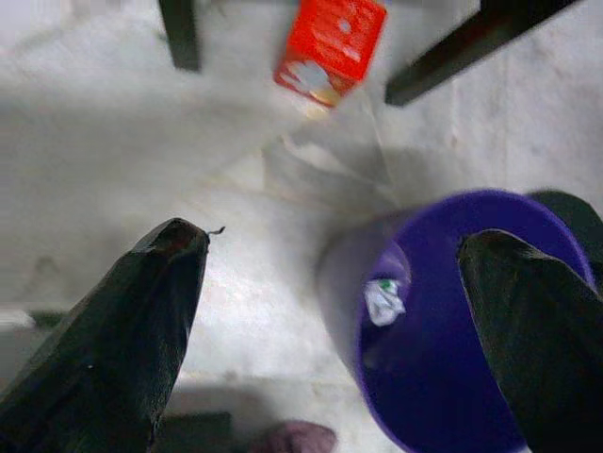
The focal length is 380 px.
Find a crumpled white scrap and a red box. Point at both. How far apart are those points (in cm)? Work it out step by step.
Crumpled white scrap: pixel (382, 300), depth: about 57.2 cm
Red box: pixel (329, 47), depth: about 50.0 cm
Gap across the image: about 35.6 cm
Depth gap = 57.2 - 50.0 = 7.2 cm
Total distance = sqrt(gap across the image^2 + depth gap^2) = sqrt(35.6^2 + 7.2^2) = 36.3 cm
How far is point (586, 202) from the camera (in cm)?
74.8
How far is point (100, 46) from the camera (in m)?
0.540
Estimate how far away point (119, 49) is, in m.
0.545
